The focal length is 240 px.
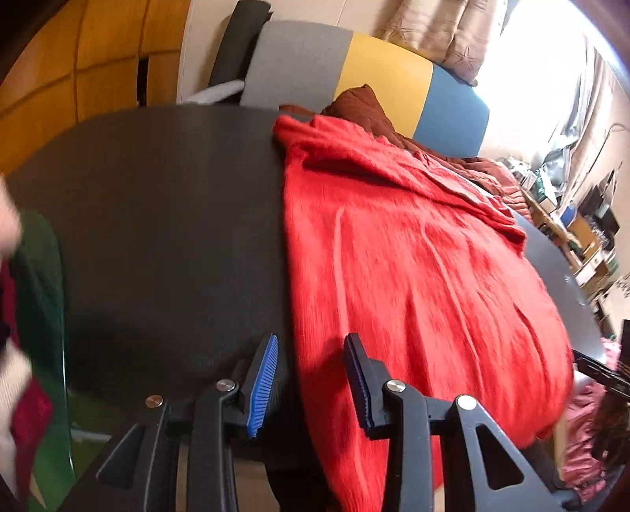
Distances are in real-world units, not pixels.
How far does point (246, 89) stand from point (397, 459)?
112.0cm

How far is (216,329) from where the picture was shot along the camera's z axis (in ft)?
0.430

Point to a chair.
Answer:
(299,63)

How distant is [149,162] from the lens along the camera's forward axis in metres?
0.226

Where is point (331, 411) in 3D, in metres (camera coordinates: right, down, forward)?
(0.011, 0.069, 0.108)

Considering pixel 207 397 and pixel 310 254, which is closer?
pixel 207 397

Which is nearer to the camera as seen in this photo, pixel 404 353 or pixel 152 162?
pixel 404 353

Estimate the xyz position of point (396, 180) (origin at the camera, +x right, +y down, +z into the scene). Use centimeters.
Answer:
(10.2, -11.0, 25.7)

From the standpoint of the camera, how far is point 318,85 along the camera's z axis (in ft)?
2.474

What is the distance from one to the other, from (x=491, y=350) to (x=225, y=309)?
201 mm

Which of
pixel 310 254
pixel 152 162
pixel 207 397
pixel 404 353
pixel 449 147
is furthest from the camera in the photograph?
pixel 449 147

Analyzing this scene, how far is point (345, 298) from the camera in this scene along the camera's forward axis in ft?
0.497

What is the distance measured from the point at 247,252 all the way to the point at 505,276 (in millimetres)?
286

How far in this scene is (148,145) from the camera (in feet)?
0.837

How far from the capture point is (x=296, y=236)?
178 millimetres

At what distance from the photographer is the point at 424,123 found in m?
0.824

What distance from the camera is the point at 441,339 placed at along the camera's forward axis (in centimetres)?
14.8

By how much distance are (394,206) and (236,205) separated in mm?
161
